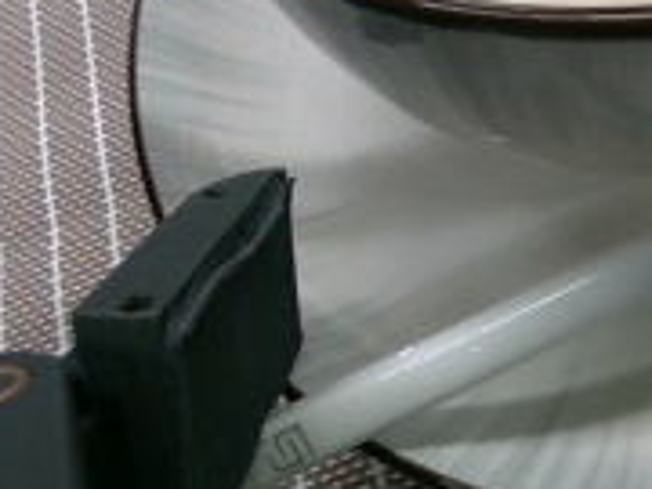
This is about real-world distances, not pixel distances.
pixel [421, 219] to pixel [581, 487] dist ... 0.058m
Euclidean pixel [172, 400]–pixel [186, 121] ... 0.068m
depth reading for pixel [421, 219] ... 0.131m
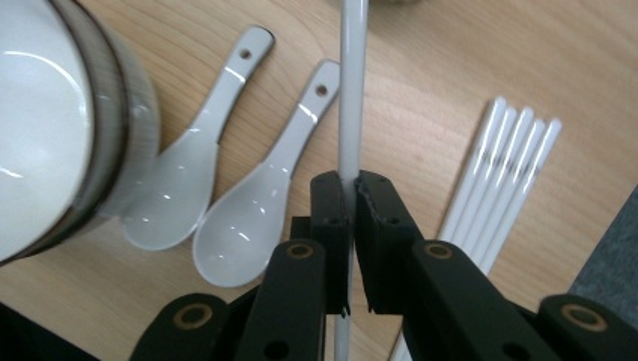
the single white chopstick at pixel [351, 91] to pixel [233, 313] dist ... 0.058m
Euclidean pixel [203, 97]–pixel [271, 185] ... 0.066m
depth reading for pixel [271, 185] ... 0.179m
